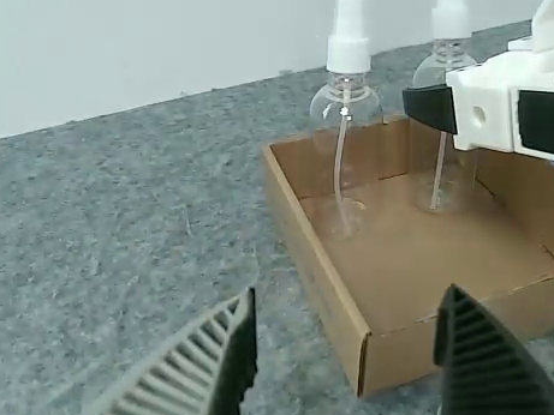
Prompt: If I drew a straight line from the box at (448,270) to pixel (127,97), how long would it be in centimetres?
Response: 31.1

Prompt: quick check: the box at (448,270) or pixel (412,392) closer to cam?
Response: pixel (412,392)

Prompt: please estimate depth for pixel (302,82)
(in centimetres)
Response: 48.9

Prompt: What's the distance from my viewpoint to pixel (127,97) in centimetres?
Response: 48.0

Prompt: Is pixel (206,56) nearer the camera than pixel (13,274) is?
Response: No.

